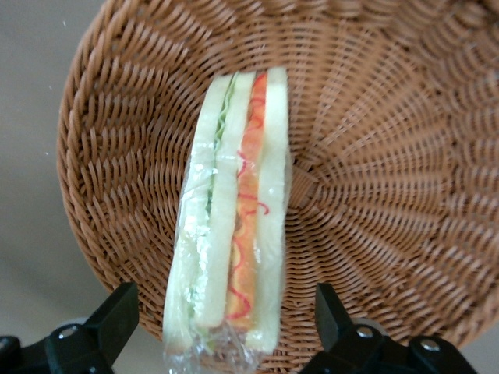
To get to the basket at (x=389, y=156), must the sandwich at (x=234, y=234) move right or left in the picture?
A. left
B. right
B. right

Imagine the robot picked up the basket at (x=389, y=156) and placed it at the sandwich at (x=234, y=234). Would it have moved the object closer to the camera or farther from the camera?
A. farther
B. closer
B. closer

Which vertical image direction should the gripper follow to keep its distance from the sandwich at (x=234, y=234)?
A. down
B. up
A. down

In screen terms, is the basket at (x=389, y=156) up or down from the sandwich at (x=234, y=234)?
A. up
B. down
A. up

